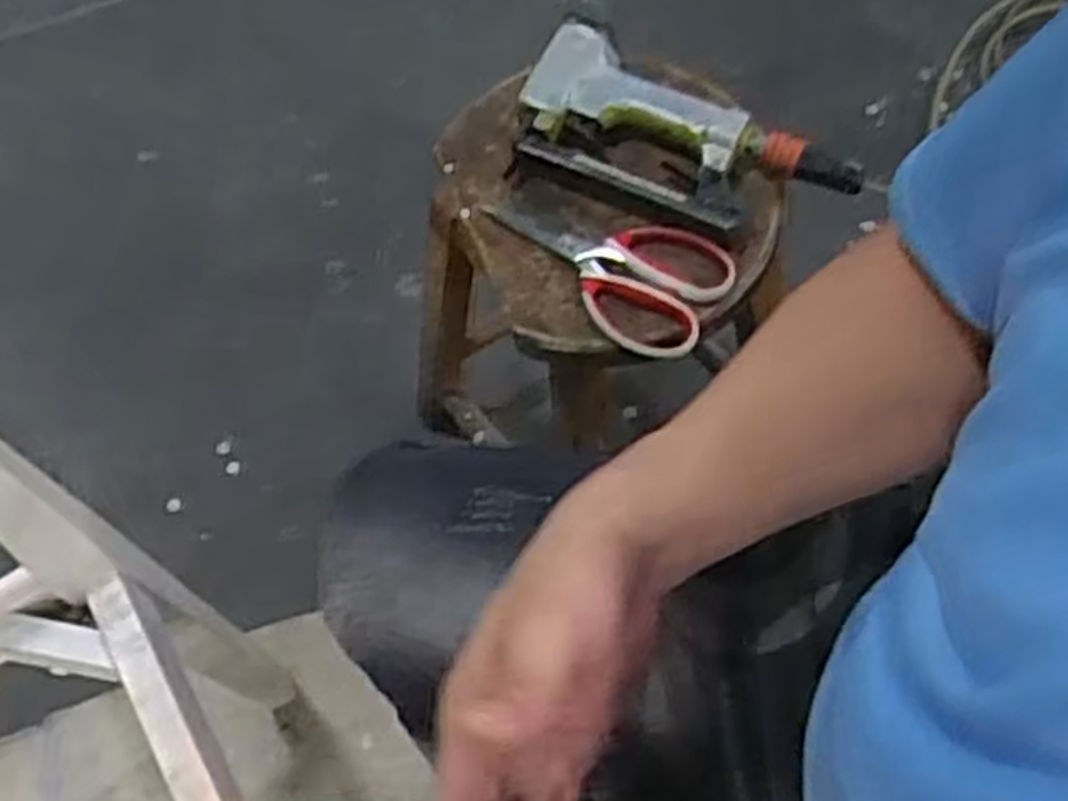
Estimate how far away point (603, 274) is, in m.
0.790
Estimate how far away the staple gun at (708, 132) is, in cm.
81.0
